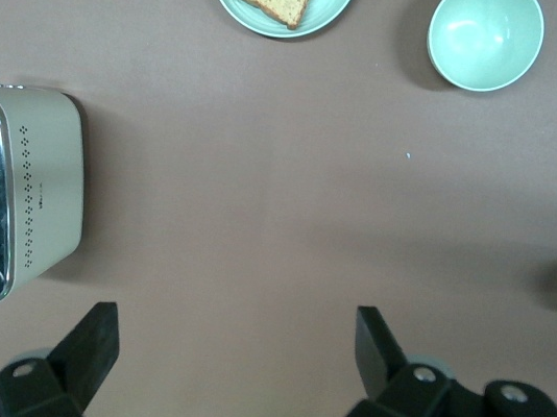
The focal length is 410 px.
Prompt: The toaster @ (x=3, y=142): still ahead of the fingertips after they advance 61 centimetres in the direction they face? Reply YES or NO.
Response: NO

Prompt: Should you shift left or right to be lined up with the toaster?
Response: left

Prompt: Is the toaster higher or lower than the gripper's aim point in the wrist camera, and by what distance? I need it in cm.
Response: 7.4 up

